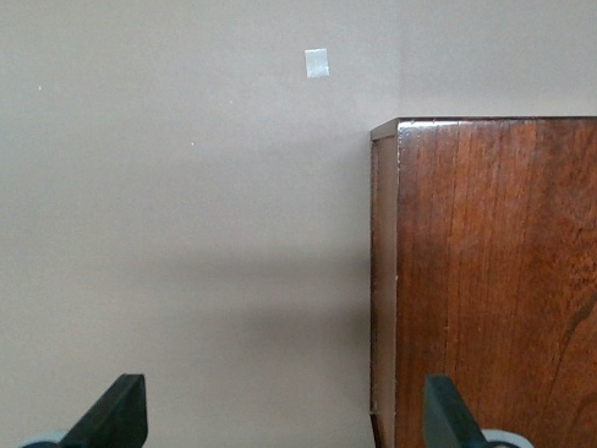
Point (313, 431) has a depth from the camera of 58 cm.
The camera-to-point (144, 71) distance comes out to 53 cm.
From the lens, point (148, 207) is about 55 cm away.
